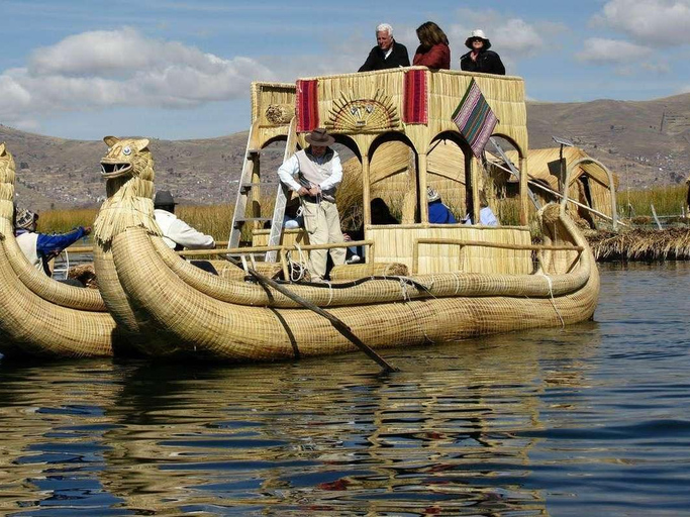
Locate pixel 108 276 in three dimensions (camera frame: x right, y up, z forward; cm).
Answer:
(-196, -15, 1063)

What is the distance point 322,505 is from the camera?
622 cm

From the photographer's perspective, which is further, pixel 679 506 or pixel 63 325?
pixel 63 325

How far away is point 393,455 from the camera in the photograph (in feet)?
23.8

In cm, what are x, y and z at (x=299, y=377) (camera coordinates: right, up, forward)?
(-37, -97, 1049)

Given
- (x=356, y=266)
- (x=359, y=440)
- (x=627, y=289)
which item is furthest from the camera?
(x=627, y=289)

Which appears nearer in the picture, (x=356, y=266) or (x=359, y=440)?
(x=359, y=440)

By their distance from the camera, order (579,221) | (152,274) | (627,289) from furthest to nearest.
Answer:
(579,221), (627,289), (152,274)

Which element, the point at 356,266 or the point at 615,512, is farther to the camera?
the point at 356,266

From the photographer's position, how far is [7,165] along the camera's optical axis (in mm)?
11446

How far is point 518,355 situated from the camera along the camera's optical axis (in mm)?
11785

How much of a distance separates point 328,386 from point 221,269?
9.64ft

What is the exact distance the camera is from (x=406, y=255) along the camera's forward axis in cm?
1326

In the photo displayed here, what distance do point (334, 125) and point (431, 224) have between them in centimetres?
147

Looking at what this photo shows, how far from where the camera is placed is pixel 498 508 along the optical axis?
6127mm

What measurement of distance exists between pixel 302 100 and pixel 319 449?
669cm

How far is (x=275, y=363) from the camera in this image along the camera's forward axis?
11.3 meters

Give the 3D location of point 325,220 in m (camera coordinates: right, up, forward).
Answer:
(-0.20, 0.39, 13.08)

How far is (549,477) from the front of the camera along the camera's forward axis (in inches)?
263

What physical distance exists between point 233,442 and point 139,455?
0.60m

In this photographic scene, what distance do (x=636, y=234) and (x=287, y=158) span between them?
16569 millimetres

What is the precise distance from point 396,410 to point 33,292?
14.0 ft

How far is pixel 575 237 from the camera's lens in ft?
51.1
